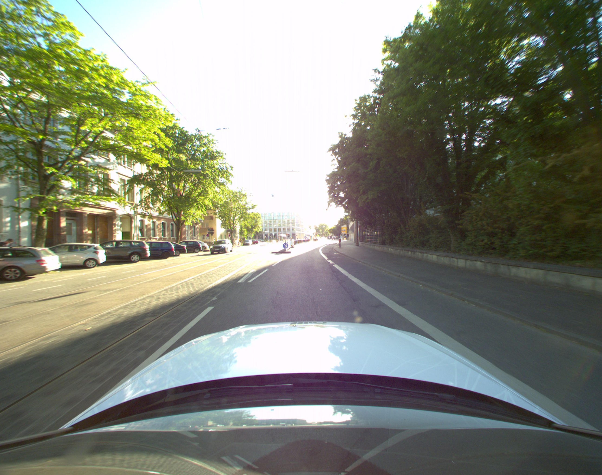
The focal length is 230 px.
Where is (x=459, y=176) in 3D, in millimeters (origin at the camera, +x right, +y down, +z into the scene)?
(7896, -3036, 11569)

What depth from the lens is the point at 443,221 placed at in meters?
11.7

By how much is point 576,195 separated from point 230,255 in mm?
21174

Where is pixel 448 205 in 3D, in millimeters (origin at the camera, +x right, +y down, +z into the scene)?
(7076, -1500, 11134)

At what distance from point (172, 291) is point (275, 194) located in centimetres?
1590

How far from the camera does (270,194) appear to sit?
2118 centimetres

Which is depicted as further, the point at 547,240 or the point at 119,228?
the point at 119,228

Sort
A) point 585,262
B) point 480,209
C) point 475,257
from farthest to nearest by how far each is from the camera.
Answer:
point 480,209, point 475,257, point 585,262

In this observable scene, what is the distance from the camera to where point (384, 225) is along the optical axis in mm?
23114

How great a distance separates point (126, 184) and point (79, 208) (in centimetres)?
526

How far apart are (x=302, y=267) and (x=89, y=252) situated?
43.5 ft

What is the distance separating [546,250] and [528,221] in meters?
0.94

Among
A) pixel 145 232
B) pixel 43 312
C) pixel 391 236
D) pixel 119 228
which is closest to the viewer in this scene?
pixel 43 312

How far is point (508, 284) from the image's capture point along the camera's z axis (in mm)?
6272

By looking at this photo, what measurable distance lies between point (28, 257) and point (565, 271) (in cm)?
1922

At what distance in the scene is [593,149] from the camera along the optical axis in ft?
16.6

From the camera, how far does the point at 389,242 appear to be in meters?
21.1

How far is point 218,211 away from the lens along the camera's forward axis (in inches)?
1929

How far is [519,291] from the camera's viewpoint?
562 centimetres

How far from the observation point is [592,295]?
16.2 feet

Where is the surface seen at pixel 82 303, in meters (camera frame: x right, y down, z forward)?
(-5.66, 1.69, 5.73)

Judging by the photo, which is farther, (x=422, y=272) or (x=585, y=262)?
(x=422, y=272)

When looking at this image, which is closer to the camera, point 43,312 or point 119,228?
point 43,312
